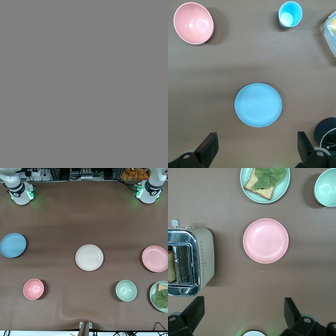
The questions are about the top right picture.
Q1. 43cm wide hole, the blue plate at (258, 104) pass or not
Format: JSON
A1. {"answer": true}

